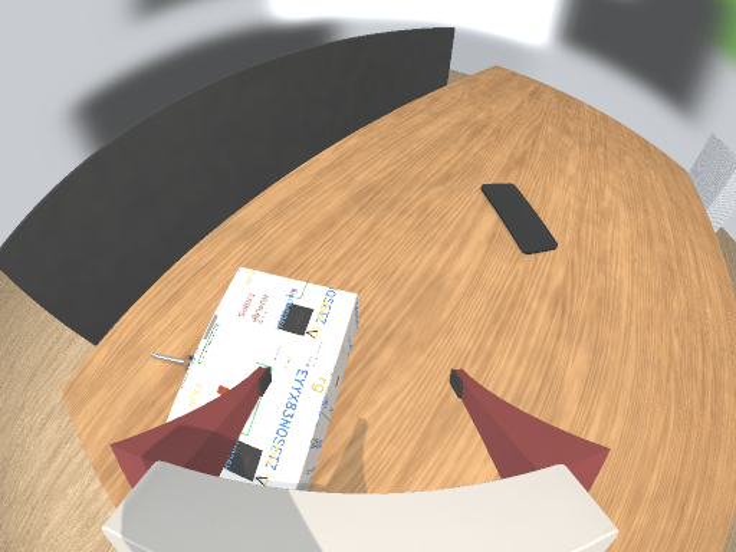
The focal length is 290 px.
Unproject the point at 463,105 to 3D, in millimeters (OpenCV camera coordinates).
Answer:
(272, -486, 704)

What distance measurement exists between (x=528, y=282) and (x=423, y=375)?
20.1 centimetres

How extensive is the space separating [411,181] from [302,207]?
7.45 inches

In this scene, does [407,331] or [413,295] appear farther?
[413,295]

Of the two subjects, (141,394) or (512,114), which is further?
(512,114)

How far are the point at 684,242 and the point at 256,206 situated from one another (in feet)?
3.327

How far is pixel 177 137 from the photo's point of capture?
0.476 meters

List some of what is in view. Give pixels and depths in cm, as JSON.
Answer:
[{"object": "phone", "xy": [519, 217], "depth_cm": 42.3}, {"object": "box", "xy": [298, 361], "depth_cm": 23.7}]

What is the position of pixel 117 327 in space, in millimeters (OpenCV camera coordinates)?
(-367, 75, 311)

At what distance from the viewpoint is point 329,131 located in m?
0.875

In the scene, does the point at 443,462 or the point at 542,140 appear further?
the point at 542,140

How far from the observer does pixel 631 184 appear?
1.797 feet

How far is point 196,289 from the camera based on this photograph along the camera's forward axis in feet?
1.152

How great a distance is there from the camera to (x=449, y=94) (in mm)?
756

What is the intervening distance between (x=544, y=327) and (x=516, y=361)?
0.220 feet

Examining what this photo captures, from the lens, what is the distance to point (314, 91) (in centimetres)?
71.7

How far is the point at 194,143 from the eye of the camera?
520mm

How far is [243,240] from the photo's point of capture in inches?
15.76
